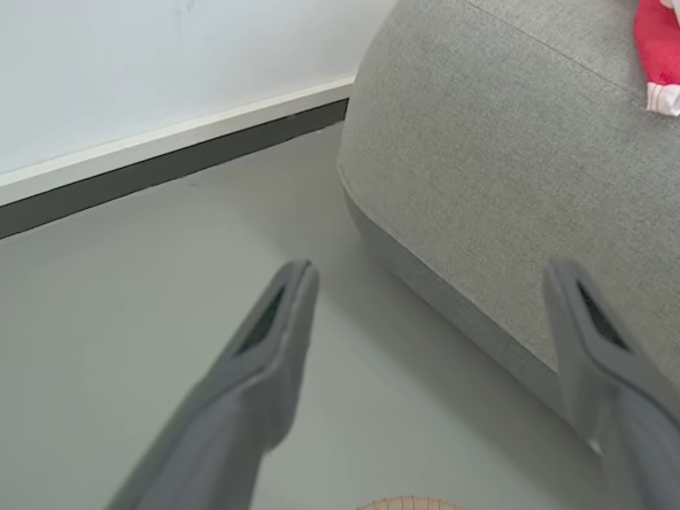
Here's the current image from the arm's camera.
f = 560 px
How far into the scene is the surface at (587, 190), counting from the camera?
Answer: 36.8 centimetres
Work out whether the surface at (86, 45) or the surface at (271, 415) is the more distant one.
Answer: the surface at (86, 45)
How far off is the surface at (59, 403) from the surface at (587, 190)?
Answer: 44.6 centimetres
